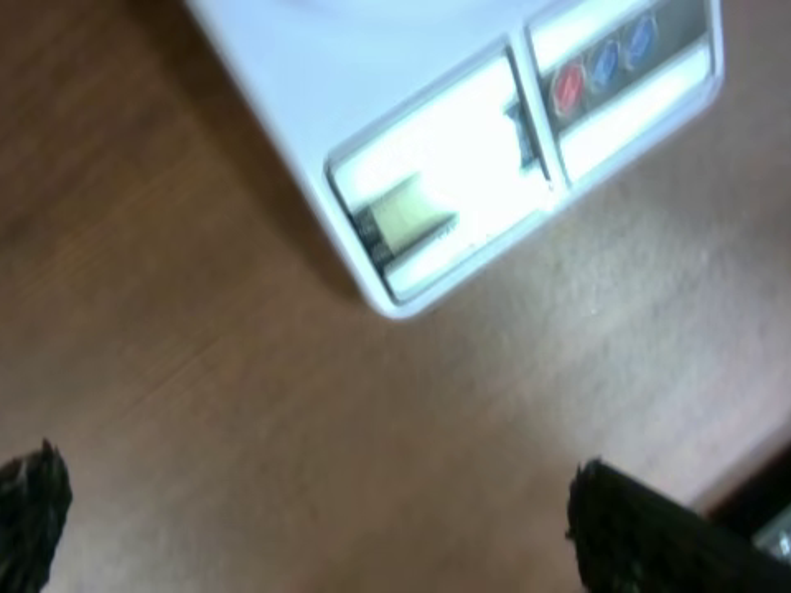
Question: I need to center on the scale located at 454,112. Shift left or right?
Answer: right

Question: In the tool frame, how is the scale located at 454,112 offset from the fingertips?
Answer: 0.038 meters to the right, 0.052 meters up, 0.097 meters forward

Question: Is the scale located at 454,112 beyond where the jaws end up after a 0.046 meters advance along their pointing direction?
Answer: yes

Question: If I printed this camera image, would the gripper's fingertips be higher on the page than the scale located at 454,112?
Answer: no

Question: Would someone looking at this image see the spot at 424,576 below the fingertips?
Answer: yes

